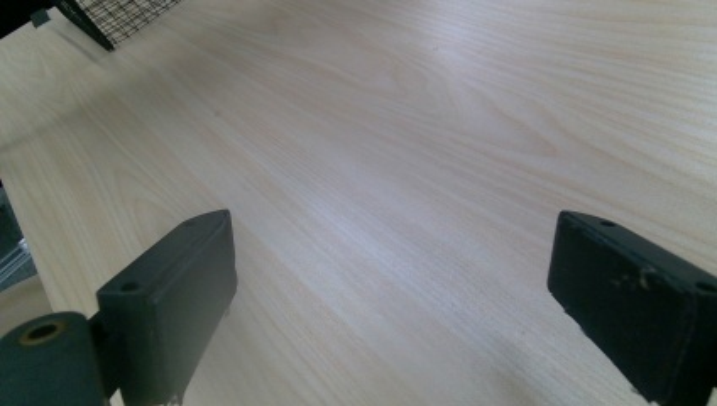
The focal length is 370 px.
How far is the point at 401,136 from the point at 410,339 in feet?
0.368

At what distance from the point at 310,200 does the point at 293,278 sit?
4.5cm

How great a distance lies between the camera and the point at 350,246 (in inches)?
7.12

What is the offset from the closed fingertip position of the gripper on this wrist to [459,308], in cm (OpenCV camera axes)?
(3.3, 3.8, 4.0)

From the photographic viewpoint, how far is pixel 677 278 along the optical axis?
2.50 inches

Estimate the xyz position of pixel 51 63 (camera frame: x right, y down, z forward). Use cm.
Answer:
(-32.3, -14.7, 38.4)

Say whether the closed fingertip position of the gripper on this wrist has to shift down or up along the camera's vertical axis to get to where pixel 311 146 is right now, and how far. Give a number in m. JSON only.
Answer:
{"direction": "up", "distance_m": 0.041}

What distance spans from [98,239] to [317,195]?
143mm

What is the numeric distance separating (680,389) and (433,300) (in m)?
0.097

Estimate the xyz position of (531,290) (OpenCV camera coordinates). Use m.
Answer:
(0.071, 0.036, 0.150)

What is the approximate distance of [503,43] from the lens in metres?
0.234

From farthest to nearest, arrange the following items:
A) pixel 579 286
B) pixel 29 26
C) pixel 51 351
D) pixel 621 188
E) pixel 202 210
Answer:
pixel 29 26 → pixel 202 210 → pixel 621 188 → pixel 579 286 → pixel 51 351

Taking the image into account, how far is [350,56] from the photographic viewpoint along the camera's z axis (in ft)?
0.866

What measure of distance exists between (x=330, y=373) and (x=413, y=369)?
0.034m

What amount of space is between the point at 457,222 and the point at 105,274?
19.8cm

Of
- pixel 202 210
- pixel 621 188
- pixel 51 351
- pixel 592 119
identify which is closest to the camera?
pixel 51 351

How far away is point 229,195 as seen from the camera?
219 mm

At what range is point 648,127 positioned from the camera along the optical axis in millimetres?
177

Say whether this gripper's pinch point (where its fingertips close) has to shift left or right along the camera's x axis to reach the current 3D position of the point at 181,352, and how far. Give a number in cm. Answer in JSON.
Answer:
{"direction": "left", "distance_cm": 4.3}

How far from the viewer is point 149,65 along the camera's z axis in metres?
0.330

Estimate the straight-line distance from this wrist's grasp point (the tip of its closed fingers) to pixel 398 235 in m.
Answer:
0.067

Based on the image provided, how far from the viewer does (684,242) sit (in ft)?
0.478

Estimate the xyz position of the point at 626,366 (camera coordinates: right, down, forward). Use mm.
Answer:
(55, 34, 75)

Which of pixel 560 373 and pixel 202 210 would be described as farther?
pixel 202 210

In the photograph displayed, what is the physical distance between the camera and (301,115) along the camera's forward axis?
0.793ft

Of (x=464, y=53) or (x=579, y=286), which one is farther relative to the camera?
(x=464, y=53)

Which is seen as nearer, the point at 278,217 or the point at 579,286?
the point at 579,286
